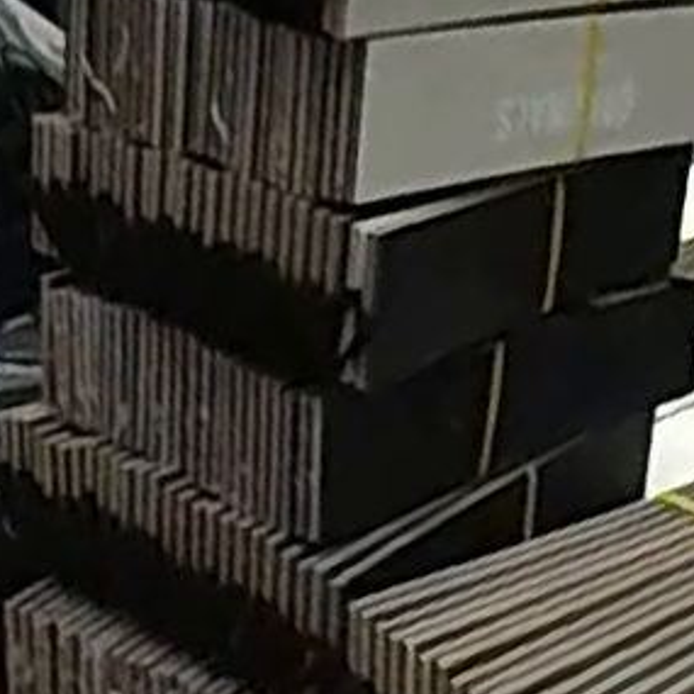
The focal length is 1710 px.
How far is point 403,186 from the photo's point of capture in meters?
0.336

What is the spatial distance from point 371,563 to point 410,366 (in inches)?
1.77

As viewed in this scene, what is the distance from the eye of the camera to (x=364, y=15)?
311 millimetres

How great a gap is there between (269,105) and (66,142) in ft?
0.228

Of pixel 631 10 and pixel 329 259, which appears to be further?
pixel 631 10

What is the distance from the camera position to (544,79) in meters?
0.355

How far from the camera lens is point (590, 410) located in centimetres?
41.1

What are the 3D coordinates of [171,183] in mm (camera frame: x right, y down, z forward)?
(-37, -34, 358)

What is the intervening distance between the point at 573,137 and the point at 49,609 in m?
0.161

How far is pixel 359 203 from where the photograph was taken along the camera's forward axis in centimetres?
32.8

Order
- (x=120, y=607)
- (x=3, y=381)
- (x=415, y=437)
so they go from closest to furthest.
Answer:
(x=415, y=437)
(x=120, y=607)
(x=3, y=381)

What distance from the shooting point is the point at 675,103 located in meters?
0.386

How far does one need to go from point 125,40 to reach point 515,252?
95 millimetres

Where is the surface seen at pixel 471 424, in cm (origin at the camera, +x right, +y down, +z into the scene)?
(2.7, 1.7, 37.5)

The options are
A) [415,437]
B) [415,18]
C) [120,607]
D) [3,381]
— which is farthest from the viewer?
[3,381]

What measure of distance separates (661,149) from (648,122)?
1.0 centimetres

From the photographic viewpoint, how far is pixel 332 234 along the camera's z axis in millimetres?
332

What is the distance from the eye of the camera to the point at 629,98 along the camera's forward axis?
376 mm

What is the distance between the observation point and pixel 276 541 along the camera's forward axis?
362 millimetres

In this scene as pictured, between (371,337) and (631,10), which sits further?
(631,10)

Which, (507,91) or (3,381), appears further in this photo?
(3,381)

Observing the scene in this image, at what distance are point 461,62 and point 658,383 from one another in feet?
0.408

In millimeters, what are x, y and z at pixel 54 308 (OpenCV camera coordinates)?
(-67, -9, 398)
